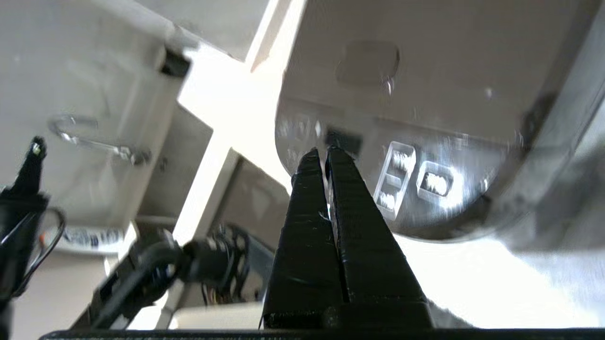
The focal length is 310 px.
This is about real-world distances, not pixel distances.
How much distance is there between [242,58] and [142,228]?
834 millimetres

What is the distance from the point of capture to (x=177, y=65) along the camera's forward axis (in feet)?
3.463

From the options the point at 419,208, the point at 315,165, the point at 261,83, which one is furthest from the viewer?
the point at 261,83

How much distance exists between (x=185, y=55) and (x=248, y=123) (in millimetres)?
531

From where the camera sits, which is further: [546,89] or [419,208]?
[419,208]

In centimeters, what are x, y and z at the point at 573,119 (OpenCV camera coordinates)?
(15.4, -3.0, 17.4)

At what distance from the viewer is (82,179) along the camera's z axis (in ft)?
3.803

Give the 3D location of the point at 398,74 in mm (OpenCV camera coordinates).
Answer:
(68, -70, 221)

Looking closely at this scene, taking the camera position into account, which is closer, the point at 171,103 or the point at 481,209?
the point at 481,209

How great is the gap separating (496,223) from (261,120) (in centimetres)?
55.7

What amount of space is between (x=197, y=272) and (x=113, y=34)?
94.6 cm

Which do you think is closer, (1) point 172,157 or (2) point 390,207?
(2) point 390,207

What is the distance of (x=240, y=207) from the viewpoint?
0.863 m

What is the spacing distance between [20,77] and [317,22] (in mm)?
1133

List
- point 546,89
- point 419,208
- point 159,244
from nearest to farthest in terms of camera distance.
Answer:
1. point 546,89
2. point 419,208
3. point 159,244

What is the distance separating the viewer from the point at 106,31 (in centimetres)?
102.6

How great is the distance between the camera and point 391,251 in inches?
3.16

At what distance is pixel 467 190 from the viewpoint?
0.591ft

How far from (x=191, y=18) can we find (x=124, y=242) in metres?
0.933

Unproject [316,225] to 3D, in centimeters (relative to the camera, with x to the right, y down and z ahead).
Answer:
(0.4, 1.6, 9.1)

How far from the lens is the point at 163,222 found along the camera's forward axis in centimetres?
127.1

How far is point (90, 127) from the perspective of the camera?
1.113 meters

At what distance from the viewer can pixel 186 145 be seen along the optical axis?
1.213m
